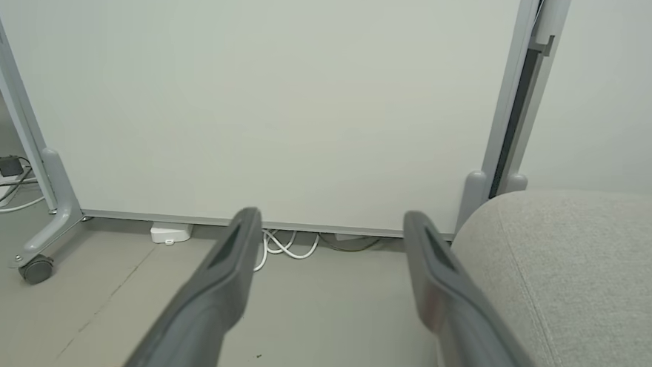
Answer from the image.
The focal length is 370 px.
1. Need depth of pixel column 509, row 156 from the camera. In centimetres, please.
About 71.4 centimetres
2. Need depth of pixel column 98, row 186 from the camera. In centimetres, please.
About 86.5 centimetres
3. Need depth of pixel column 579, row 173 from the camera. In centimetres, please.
About 70.2 centimetres
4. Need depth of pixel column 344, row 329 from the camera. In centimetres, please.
About 67.9 centimetres
